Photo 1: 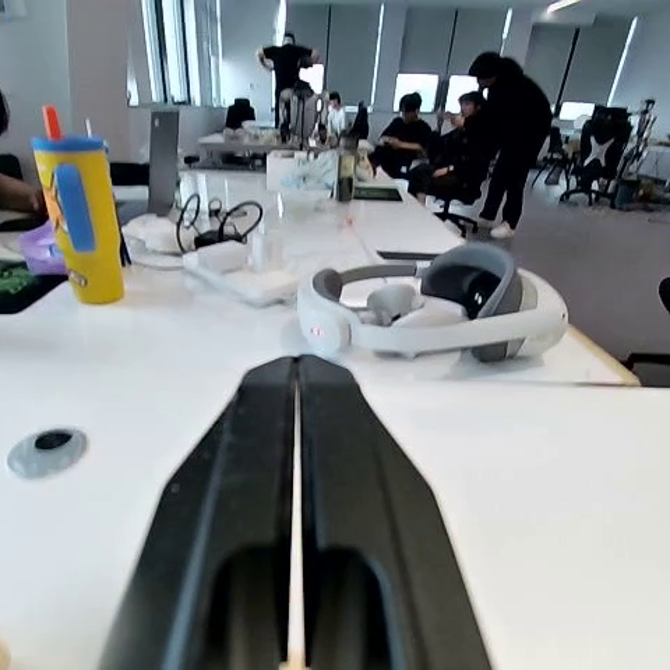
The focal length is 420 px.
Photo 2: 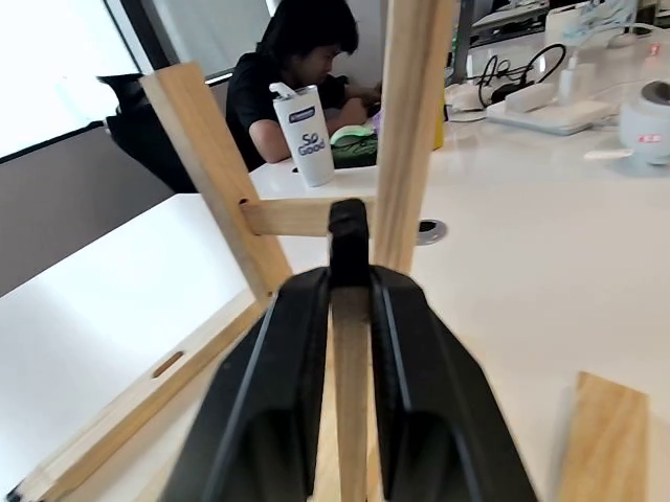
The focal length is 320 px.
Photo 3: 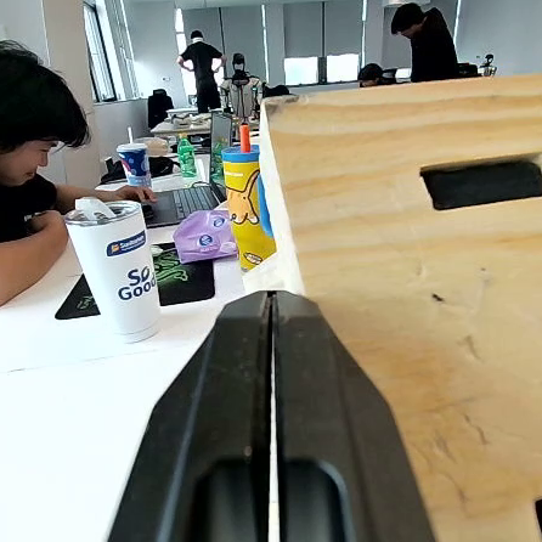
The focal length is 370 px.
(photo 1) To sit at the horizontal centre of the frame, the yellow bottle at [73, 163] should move right.
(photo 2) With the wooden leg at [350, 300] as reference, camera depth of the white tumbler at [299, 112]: farther.
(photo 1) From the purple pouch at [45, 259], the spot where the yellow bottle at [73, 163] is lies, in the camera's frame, 12.8 centimeters right, 7.7 centimeters up and 16.5 centimeters back.
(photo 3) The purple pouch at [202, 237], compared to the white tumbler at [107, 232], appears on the right side in the image.
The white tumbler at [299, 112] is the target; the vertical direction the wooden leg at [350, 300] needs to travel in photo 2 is up.
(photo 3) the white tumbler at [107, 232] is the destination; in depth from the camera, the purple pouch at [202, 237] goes closer
